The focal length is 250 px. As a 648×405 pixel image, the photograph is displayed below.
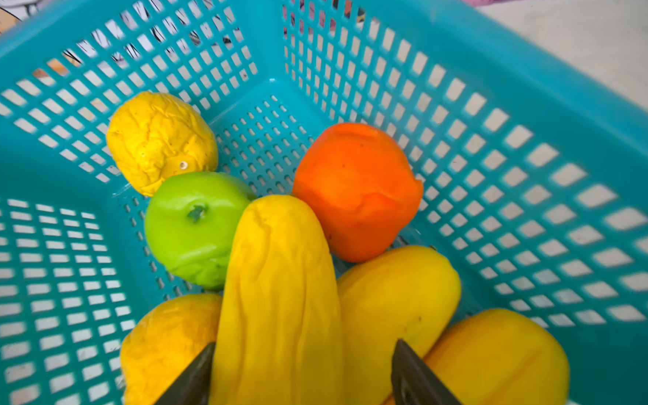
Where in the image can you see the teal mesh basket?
(493, 75)

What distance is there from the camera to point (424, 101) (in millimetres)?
135

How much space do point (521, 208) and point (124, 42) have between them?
0.25 metres

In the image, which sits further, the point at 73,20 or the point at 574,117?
the point at 73,20

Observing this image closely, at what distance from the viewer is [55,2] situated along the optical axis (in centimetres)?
14.1

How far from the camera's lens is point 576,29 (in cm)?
23.6

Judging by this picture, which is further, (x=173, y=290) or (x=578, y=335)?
(x=173, y=290)

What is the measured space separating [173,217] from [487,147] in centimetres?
15.4

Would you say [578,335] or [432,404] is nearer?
[432,404]

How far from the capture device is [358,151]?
131mm

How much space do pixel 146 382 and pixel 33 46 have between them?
0.19m

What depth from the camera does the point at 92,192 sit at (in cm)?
19.3

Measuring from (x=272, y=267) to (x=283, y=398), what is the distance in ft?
0.13

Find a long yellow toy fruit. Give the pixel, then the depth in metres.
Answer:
[277,286], 0.088 metres

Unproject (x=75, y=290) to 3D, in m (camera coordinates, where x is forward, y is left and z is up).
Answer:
(0.142, 0.158, -0.052)

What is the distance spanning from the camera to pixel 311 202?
131mm

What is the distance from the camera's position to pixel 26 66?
0.14 metres

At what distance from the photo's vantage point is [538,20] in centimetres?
24.3

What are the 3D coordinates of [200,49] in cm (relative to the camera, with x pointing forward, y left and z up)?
(19.2, 9.8, 11.2)
